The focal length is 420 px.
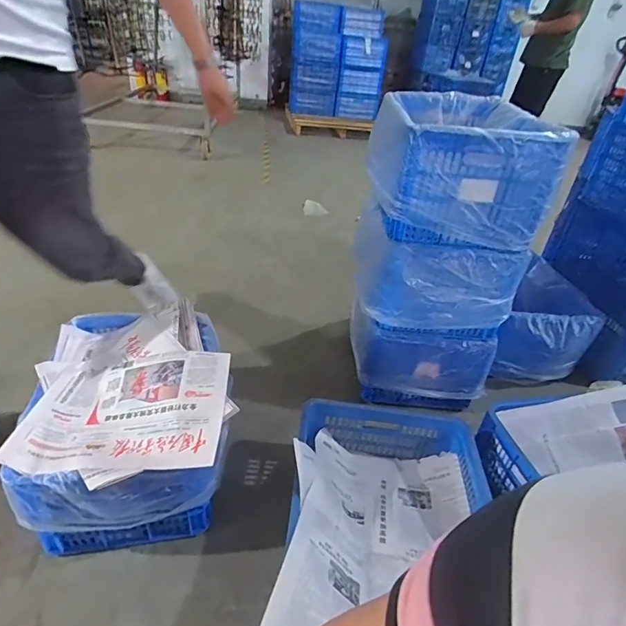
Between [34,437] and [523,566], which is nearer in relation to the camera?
[523,566]

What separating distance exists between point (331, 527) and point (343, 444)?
29.0cm

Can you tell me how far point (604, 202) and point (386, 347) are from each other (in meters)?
0.91

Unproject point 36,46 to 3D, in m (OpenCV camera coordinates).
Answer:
(-0.465, -0.449, 0.713)

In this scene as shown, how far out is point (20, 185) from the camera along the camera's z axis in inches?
31.97

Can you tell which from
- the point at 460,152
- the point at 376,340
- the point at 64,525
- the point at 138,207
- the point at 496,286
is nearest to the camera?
the point at 64,525

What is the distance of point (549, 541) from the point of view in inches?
7.17

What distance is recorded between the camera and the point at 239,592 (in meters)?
0.84

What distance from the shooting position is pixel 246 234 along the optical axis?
206.9 cm

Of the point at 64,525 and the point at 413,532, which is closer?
the point at 64,525

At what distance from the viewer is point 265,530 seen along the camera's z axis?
988mm

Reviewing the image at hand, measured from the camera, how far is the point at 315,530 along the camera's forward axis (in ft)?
2.60

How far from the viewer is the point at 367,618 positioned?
25.6 cm

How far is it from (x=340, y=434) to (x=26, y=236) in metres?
0.86

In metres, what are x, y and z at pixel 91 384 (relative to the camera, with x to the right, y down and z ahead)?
(-0.495, 0.159, 0.943)

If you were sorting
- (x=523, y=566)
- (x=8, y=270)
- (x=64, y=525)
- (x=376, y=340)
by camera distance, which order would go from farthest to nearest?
(x=8, y=270) > (x=376, y=340) > (x=64, y=525) > (x=523, y=566)

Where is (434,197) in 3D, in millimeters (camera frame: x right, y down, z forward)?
(270, -257, 940)

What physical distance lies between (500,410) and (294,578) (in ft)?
2.25

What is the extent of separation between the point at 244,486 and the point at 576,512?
0.94 metres

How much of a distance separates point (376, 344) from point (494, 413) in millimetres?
342

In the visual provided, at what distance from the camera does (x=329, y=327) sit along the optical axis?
4.703ft

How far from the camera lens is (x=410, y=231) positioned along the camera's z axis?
1028 mm

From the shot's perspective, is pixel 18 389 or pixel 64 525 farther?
pixel 18 389
